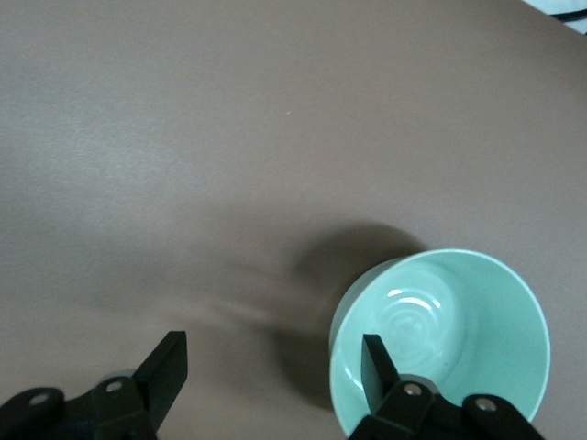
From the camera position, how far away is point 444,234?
222mm

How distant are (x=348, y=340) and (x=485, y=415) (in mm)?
119

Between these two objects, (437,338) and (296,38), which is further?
(437,338)

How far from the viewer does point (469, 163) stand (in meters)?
0.22

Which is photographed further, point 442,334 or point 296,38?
point 442,334

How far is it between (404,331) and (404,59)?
16.6 centimetres

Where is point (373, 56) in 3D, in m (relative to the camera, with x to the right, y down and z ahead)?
(0.046, -0.100, 0.210)

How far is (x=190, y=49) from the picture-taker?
194 millimetres

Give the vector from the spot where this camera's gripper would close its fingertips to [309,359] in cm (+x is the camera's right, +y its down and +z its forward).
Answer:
(1.8, 1.9, 4.8)

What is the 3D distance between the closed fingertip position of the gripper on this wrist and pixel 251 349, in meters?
0.05

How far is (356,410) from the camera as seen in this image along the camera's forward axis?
0.20 m

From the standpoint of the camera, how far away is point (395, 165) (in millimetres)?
215

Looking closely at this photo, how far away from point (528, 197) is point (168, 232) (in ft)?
0.74

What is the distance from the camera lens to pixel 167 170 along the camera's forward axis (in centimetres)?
19.5

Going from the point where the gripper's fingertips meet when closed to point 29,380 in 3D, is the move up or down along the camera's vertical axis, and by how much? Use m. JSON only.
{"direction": "down", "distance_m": 0.021}

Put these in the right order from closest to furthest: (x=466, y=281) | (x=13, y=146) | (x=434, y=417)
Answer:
(x=434, y=417)
(x=13, y=146)
(x=466, y=281)

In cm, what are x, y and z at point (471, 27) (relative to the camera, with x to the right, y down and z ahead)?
(10.9, -12.3, 21.9)

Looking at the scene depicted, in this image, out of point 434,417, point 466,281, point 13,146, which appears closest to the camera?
point 434,417

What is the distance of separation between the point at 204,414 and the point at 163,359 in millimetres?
96

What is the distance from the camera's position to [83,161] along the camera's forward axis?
18.8 centimetres

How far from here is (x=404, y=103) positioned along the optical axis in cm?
21.4

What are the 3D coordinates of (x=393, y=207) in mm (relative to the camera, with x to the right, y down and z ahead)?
(59, -10, 216)

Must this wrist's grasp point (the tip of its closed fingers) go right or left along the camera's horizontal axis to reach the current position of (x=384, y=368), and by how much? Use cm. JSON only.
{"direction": "right", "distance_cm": 4.1}

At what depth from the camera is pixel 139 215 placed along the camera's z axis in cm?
19.3

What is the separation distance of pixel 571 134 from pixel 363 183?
0.15 metres

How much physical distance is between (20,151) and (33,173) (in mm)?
13

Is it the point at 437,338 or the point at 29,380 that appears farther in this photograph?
the point at 437,338
